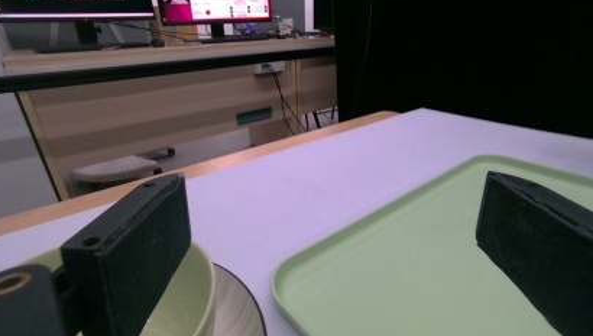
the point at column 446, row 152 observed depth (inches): 19
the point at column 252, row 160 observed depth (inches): 21
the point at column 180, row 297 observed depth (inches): 8
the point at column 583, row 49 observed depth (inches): 29
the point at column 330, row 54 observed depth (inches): 56
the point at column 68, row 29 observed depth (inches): 62
